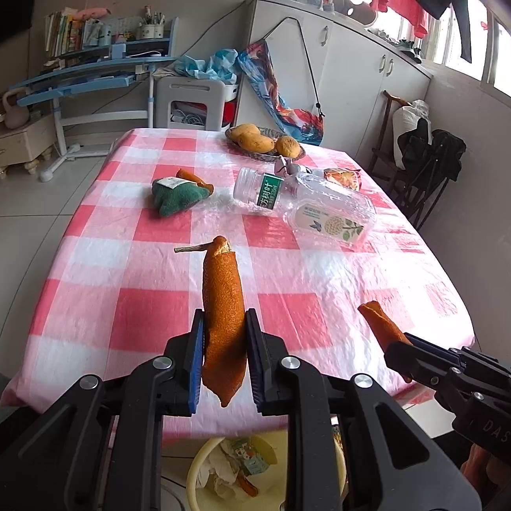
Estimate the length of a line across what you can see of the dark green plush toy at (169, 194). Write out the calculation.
Physical size ≈ 4.8 cm
Edges: (154, 200), (196, 184)
Size in pixels = √((196 − 154)² + (200 − 184)²) = 45 px
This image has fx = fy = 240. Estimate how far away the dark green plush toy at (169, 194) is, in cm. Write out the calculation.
Depth = focal length × physical size / size in pixels = 240 × 4.8 / 45 = 25.6 cm
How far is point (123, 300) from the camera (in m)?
0.172
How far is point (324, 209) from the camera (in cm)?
22.4
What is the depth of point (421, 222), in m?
0.973
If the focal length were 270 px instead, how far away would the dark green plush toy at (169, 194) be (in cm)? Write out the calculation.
Depth = focal length × physical size / size in pixels = 270 × 4.8 / 45 = 28.8 cm
